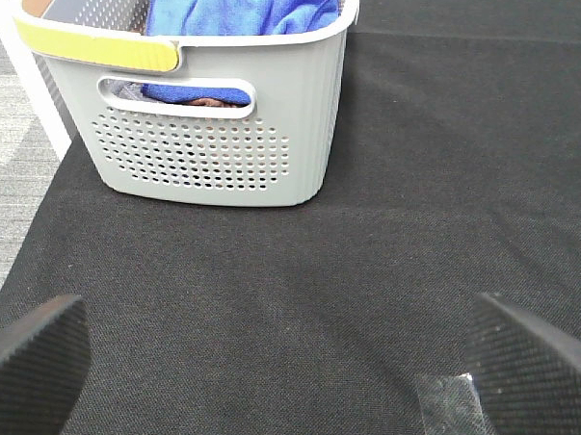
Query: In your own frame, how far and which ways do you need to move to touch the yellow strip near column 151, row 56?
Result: Left 0.083 m; up 0.051 m; forward 0.239 m
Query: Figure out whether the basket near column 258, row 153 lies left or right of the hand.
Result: Left
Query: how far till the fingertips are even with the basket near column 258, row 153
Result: 0.291 m
